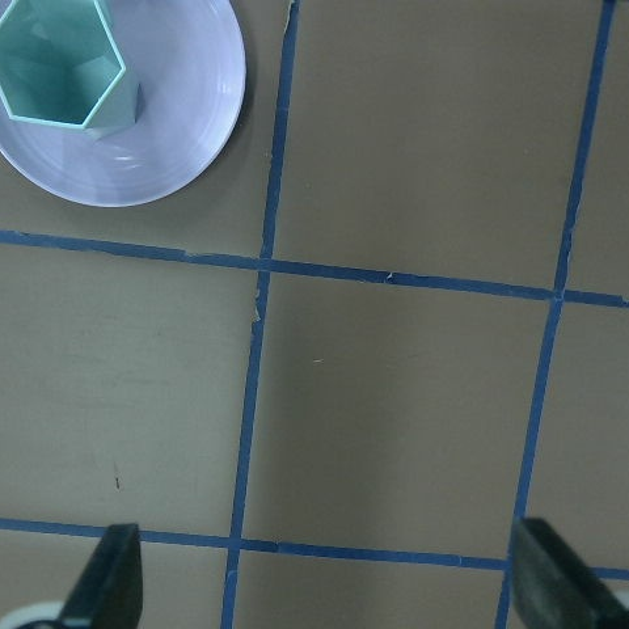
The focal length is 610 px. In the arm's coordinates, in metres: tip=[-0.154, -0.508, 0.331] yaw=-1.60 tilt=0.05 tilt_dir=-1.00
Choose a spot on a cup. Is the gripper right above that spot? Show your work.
Cup: pixel (59, 72)
Going straight down, the gripper lands at: (277, 351)
Offset right in the picture ≈ -0.157 m
Offset up in the picture ≈ 0.216 m
Picture right, in the arm's axes = (cos(yaw), sin(yaw)) = (cos(-1.60), sin(-1.60)) = (-0.029, -1.000)
Picture up, in the arm's axes = (-sin(yaw), cos(yaw)) = (1.000, -0.029)
Move = offset right × picture right + offset up × picture up = -0.157 × (-0.029, -1.000) + 0.216 × (1.000, -0.029) = (0.221, 0.151) m
Target = tip + move = (-0.154, -0.508) + (0.221, 0.151) = (0.067, -0.357) m
Length of the move = √(0.221² + 0.151²) = 0.268 m
Lined up (within 0.02 m)? 0.268 ≥ 0.02, so no
